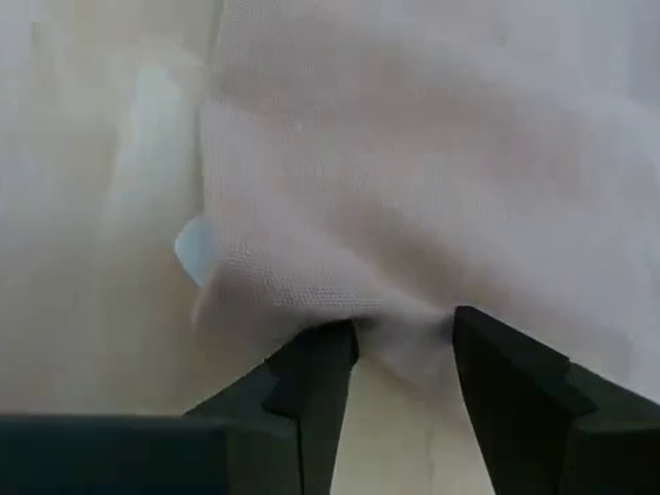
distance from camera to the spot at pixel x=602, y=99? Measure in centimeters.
13.6

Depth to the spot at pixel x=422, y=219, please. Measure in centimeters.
11.0

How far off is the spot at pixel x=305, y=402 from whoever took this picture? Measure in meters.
0.063

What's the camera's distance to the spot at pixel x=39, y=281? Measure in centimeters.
8.9

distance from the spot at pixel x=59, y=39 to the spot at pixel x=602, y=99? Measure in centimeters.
14.8

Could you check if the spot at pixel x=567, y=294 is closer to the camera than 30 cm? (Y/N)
Y

